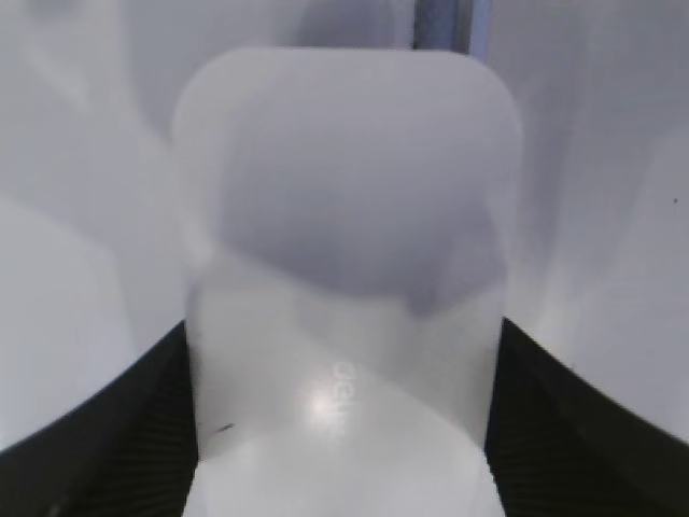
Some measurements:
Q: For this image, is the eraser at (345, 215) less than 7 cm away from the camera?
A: no
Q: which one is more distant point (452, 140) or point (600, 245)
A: point (600, 245)
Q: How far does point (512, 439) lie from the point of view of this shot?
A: about 9.8 cm
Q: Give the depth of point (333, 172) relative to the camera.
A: about 9.2 cm
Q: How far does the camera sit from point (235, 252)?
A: about 9.6 cm
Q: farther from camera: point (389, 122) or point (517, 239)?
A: point (517, 239)
